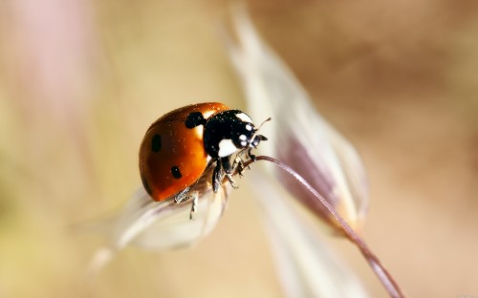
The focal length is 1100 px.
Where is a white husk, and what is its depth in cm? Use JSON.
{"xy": [296, 121], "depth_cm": 6.6}
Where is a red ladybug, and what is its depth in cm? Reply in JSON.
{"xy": [193, 148], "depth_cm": 5.9}
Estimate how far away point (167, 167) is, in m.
0.059
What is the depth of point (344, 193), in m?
0.062
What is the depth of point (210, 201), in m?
0.059
